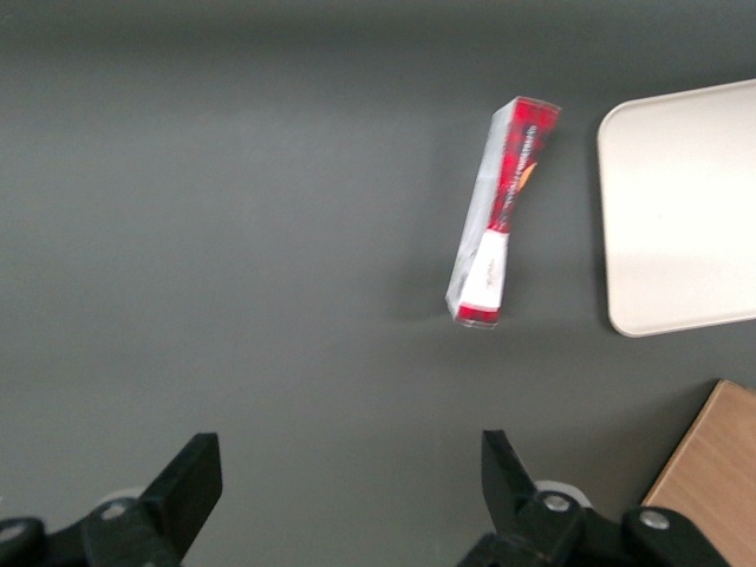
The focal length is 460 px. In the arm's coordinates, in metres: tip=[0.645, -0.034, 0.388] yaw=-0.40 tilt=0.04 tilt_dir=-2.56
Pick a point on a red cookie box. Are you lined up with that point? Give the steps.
Red cookie box: pixel (497, 219)
Where the gripper would land: (376, 270)
Offset right in the image ≈ 0.113 m
Offset up in the image ≈ 0.063 m
Image right, in the arm's axes = (cos(yaw), sin(yaw)) = (cos(-0.40), sin(-0.40)) = (0.921, -0.389)
Image up, in the arm's axes = (-sin(yaw), cos(yaw)) = (0.389, 0.921)
Move = offset right × image right + offset up × image up = 0.113 × (0.921, -0.389) + 0.063 × (0.389, 0.921) = (0.129, 0.014) m
Target = tip + move = (0.645, -0.034) + (0.129, 0.014) = (0.774, -0.020) m
Length of the move = √(0.129² + 0.014²) = 0.130 m
Lined up (within 0.02 m)? 0.130 ≥ 0.02, so no
